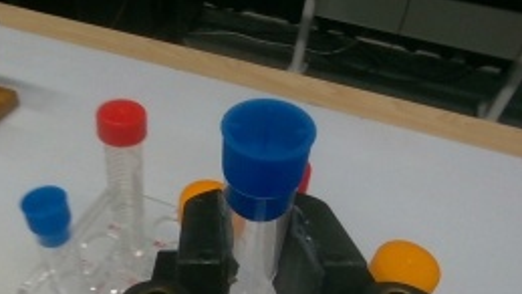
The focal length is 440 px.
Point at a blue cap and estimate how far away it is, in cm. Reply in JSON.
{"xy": [267, 127], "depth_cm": 6.5}
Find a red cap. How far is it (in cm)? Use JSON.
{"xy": [121, 115], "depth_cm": 17.7}
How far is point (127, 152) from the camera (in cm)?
18.4
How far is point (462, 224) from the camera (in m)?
0.330
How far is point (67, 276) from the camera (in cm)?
18.6
